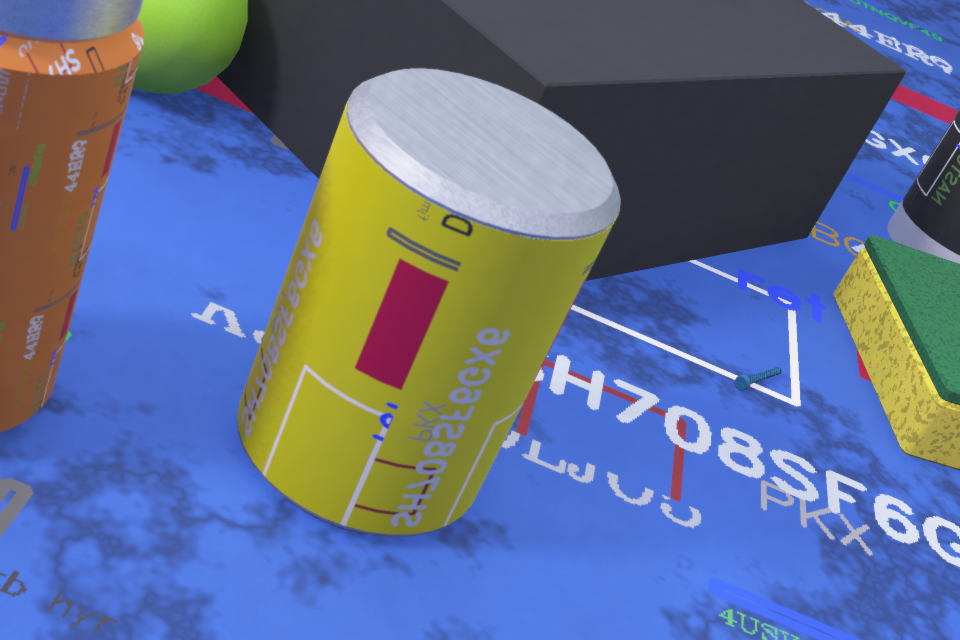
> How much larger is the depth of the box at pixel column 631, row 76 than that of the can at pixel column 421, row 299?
The box at pixel column 631, row 76 is farther by 5.5 inches.
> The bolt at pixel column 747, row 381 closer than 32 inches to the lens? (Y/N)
Y.
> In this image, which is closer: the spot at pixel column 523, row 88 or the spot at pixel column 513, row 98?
The spot at pixel column 513, row 98 is closer to the camera.
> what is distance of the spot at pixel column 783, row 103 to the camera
The spot at pixel column 783, row 103 sits about 21.5 inches away.
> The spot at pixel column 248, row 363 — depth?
Somewhere near 16.4 inches.
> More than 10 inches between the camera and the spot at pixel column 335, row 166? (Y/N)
Y.
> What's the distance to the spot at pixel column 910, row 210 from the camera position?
It's roughly 26.7 inches from the lens.
